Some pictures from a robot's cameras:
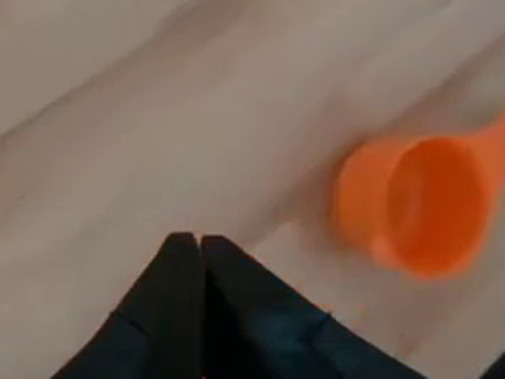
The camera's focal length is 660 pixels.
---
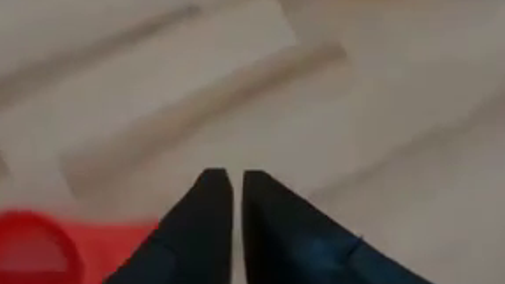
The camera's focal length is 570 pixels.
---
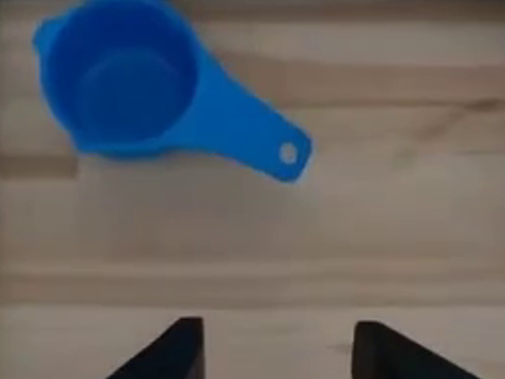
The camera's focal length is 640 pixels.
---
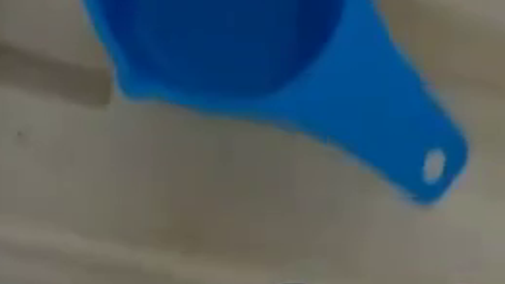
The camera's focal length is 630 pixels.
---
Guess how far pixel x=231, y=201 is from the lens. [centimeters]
23.5
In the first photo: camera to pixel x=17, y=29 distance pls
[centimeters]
32.2
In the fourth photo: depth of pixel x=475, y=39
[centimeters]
24.4
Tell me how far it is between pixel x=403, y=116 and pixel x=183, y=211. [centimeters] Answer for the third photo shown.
13.6
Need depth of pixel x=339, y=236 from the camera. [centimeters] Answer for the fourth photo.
23.8
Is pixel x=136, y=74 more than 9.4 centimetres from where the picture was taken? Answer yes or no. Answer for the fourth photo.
Yes
